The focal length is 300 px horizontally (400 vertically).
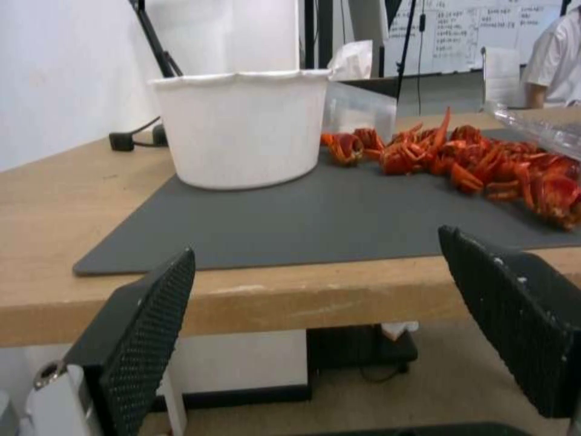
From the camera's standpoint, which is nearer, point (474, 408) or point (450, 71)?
point (474, 408)

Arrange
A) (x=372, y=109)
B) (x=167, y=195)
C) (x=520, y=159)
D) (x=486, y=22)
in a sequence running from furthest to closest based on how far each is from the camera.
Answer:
(x=486, y=22)
(x=372, y=109)
(x=167, y=195)
(x=520, y=159)

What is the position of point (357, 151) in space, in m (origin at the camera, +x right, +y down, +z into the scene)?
(0.089, -0.068, 0.389)

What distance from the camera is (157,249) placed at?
0.744 ft

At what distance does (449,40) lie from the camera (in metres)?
2.404

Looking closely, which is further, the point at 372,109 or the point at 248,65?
the point at 248,65

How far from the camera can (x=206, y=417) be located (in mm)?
1016

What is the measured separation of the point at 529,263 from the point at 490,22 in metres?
3.028

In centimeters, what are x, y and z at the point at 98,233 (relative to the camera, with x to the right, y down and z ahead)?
(-17.5, 0.9, 26.7)

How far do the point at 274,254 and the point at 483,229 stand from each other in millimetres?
159

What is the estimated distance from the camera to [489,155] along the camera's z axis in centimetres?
27.7

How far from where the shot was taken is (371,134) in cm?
41.3

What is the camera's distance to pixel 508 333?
8.4 centimetres

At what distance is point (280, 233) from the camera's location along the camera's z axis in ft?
0.787

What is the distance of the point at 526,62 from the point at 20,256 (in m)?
3.285

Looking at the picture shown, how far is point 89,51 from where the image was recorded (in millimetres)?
734

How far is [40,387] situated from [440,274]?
0.190m

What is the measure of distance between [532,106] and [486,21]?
39.23 inches

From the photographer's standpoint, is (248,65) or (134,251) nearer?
(134,251)

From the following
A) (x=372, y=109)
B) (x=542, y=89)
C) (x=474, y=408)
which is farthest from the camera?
(x=542, y=89)

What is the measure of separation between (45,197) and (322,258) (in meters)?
0.365

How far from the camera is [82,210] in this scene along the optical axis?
0.320 meters

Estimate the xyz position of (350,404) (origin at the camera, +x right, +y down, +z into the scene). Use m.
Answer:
(0.213, 0.485, 1.031)
